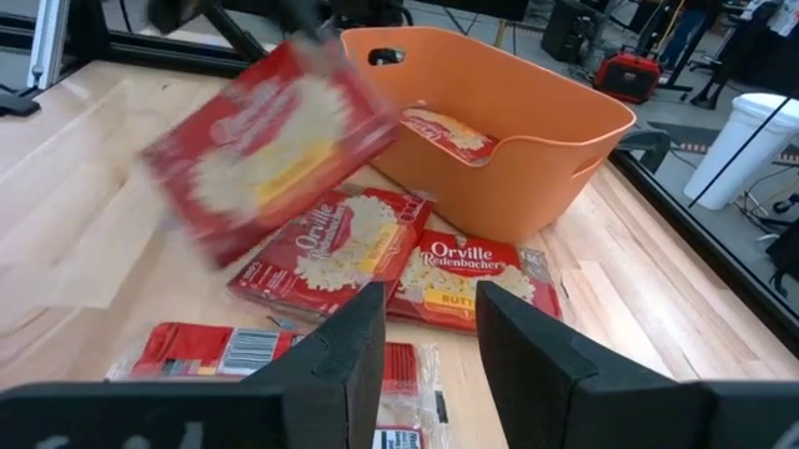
[INFO] the packet seen at (x=342, y=247) forward distance from tips along the approach axis: 191 millimetres
[INFO] TCP lateral offset to the packet seen at (x=342, y=247): 53 millimetres left
[INFO] Euclidean distance to the orange basket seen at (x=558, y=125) from fingertips: 402 millimetres
[INFO] TCP advance needed to reach the red popcorn bag seen at (x=295, y=125): 159 millimetres
[INFO] wrist frame vert delta from the gripper axis to the red popcorn bag seen at (x=295, y=125): 27 millimetres up
